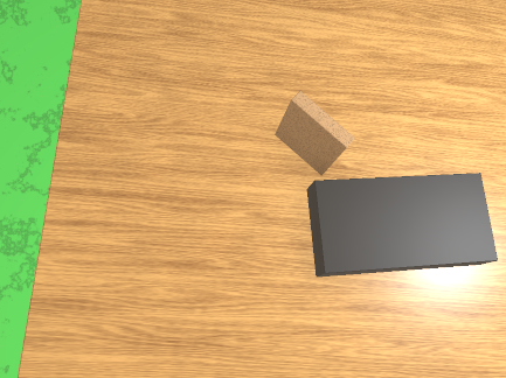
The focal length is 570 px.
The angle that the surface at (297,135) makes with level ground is 90 deg.
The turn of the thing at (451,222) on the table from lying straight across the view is 4 deg.
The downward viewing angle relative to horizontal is 74 deg.
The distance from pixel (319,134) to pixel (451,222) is 24.1 centimeters.
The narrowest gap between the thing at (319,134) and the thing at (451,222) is 2.0 centimeters.
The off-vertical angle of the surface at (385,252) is 90 deg.
